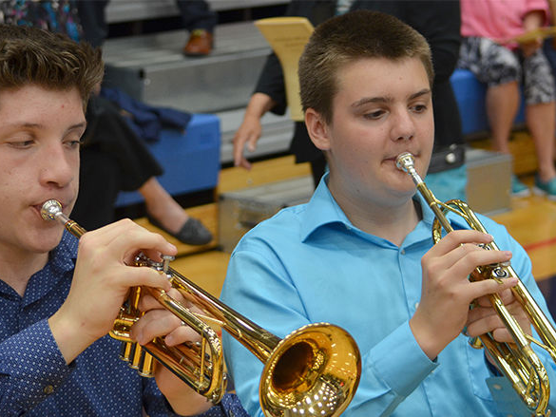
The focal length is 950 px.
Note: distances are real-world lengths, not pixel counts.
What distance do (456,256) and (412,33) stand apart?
635 mm

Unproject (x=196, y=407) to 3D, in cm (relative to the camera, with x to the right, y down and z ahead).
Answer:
(-15, 36, 170)

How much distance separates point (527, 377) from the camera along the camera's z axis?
1.70 m

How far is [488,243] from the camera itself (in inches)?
67.0

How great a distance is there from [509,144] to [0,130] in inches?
199

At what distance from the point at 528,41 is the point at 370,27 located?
4.03m

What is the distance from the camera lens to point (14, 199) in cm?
161

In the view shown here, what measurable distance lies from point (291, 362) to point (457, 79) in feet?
14.9

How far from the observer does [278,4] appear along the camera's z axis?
21.8 ft

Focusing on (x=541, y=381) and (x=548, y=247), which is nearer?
(x=541, y=381)

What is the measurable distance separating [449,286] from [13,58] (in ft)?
2.78

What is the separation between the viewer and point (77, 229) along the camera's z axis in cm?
160

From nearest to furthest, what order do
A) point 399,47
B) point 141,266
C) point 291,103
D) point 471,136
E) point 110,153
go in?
1. point 141,266
2. point 399,47
3. point 291,103
4. point 110,153
5. point 471,136

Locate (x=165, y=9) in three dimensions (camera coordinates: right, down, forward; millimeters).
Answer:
(-696, -1234, 5881)

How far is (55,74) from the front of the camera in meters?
1.66

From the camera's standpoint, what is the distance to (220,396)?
4.90 ft

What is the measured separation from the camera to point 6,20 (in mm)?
3654

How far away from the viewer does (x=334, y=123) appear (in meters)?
2.02

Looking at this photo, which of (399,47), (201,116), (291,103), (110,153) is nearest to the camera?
(399,47)

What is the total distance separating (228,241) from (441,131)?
1.74 meters

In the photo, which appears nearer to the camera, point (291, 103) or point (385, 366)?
point (385, 366)

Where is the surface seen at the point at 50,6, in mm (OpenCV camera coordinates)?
(-921, -821, 3828)
